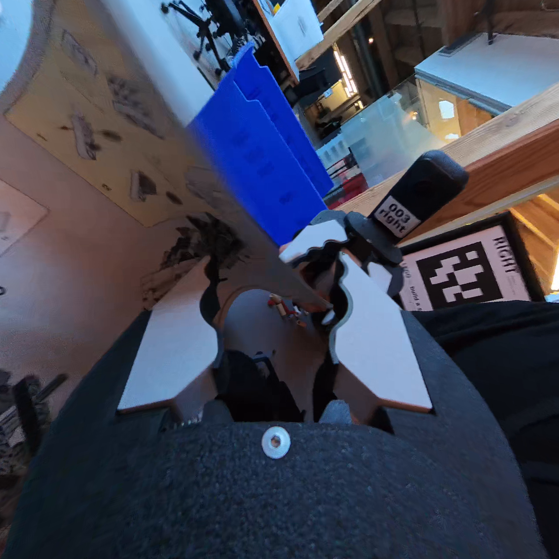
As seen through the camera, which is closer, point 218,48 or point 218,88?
point 218,88

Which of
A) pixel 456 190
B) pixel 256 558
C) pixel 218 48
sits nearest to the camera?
pixel 256 558

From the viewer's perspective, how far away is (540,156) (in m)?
0.621

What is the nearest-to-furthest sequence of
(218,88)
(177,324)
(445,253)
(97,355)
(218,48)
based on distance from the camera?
(177,324) < (97,355) < (218,88) < (445,253) < (218,48)

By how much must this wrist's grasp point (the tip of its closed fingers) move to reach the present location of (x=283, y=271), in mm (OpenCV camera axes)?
(2, 9, 4)

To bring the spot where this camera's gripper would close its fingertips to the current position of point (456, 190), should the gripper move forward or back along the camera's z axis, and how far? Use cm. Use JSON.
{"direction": "forward", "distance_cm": 3.8}

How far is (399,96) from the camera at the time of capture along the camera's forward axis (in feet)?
13.974

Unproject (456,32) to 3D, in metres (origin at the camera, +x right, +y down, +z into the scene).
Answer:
(2.821, -3.947, 3.747)

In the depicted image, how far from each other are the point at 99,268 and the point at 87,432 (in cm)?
12.0

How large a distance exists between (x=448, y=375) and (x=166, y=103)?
0.108 meters

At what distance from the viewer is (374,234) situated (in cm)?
23.6

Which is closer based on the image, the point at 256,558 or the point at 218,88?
the point at 256,558

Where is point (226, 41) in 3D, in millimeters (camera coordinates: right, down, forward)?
(-720, -3212, 3161)

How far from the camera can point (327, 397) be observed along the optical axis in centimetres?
31.1

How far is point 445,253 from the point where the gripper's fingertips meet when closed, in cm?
65.2

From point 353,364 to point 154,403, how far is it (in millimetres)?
56

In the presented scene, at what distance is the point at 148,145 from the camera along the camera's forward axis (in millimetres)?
84

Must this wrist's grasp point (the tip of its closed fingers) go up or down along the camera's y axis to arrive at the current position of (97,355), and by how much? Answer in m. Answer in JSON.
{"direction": "down", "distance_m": 0.054}

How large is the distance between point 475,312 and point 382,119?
5060 millimetres

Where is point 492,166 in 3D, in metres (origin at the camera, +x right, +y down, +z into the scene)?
(0.585, -0.309, 0.643)

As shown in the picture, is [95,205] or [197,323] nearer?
[197,323]

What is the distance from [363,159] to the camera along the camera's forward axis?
4048 millimetres

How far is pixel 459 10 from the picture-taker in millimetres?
3576

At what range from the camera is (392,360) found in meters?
0.072

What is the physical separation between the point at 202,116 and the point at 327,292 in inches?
9.13

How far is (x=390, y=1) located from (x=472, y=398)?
7.698 meters

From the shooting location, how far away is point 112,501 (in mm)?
42
